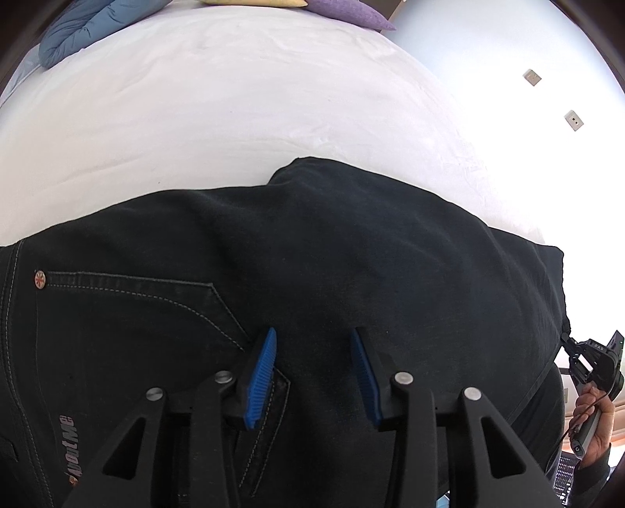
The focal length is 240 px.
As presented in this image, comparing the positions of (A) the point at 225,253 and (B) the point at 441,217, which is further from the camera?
(B) the point at 441,217

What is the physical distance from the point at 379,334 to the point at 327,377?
1.62 inches

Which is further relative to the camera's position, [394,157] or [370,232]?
[394,157]

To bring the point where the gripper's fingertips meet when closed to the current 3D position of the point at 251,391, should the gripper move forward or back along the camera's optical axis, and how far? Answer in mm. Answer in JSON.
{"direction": "back", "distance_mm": 60}

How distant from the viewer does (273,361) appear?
0.10 meters

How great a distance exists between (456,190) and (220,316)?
0.944 ft

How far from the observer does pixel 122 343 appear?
0.286 feet

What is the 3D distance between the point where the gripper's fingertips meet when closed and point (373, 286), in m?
0.05

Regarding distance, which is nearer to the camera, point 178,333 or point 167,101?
point 178,333

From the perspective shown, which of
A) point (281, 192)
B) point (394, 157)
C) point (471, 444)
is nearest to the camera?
point (471, 444)

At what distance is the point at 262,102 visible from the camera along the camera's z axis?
192 millimetres

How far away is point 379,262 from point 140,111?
0.807 feet

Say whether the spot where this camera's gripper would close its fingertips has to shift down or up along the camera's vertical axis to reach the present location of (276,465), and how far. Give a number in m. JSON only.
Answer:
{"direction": "down", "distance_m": 0.064}

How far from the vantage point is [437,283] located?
0.539 ft

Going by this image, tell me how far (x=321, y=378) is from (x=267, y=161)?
0.15 meters

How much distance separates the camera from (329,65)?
27.7cm

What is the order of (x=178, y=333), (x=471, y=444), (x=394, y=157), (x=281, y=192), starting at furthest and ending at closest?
(x=394, y=157)
(x=281, y=192)
(x=178, y=333)
(x=471, y=444)

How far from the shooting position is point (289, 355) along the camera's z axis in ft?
0.38

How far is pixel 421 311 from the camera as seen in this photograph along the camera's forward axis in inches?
5.99

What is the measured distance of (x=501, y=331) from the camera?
17.0cm

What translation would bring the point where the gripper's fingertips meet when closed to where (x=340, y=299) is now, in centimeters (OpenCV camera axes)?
(1.5, -1.7, 0.2)

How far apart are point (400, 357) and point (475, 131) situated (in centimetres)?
52.0

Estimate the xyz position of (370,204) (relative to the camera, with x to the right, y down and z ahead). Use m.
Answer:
(0.042, -0.047, 0.169)

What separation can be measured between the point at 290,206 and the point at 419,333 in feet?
0.38

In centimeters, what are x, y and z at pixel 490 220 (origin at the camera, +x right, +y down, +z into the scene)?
(23.9, -6.5, 25.5)

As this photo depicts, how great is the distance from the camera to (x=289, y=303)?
123 millimetres

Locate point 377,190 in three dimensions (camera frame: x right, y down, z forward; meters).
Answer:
(0.052, -0.062, 0.180)
